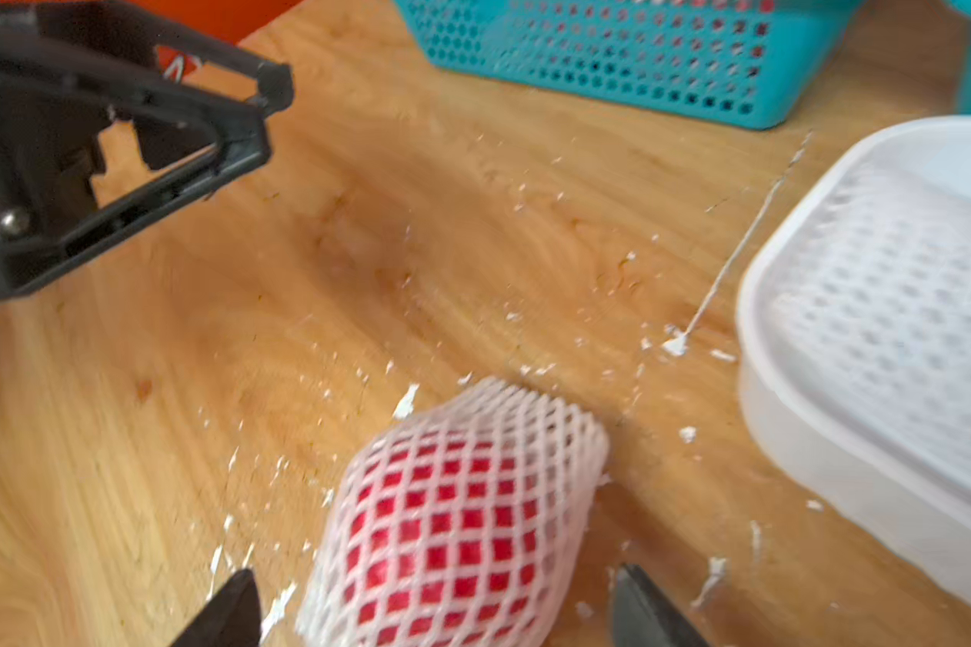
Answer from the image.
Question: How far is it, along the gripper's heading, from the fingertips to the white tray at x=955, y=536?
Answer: Approx. 4.3 centimetres.

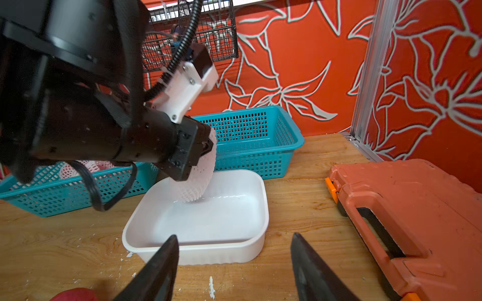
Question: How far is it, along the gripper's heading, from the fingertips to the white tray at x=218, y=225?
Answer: Approx. 17.6 centimetres.

